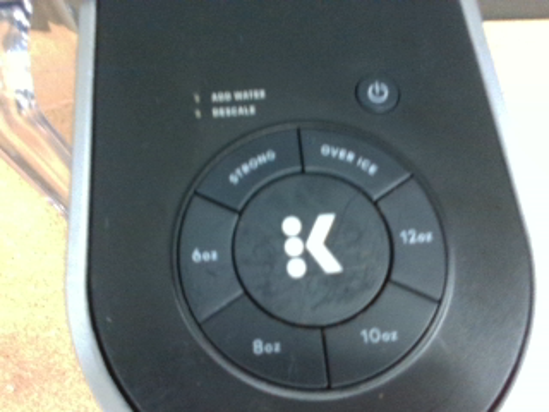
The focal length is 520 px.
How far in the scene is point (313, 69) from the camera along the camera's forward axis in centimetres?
14.7

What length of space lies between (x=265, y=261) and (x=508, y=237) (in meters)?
0.061

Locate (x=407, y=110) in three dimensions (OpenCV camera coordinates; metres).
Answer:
(0.034, -0.026, 0.144)

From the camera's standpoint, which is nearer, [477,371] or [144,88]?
[477,371]

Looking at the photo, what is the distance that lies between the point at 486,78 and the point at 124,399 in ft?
0.413

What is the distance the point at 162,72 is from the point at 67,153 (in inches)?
3.75

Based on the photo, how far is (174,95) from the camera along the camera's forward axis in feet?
0.472

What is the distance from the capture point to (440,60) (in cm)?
15.0

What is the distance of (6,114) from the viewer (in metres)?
0.193

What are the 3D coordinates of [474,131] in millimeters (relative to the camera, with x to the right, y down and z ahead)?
(52, -20, 143)

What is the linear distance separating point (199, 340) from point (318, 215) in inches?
1.62

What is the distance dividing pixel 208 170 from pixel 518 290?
0.082 metres

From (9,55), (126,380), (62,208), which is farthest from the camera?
(62,208)

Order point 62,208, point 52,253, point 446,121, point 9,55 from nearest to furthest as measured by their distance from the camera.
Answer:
point 446,121 < point 9,55 < point 62,208 < point 52,253

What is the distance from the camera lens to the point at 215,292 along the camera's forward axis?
0.407 ft

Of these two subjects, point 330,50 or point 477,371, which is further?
point 330,50

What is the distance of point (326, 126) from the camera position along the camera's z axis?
0.463ft

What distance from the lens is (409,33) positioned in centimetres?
15.3

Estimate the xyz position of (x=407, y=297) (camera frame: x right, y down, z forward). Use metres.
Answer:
(0.030, 0.022, 0.125)

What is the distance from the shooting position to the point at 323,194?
13.3 cm

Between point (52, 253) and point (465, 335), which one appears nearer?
point (465, 335)

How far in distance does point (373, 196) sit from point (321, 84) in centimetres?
3.6

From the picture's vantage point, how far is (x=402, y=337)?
0.400 ft
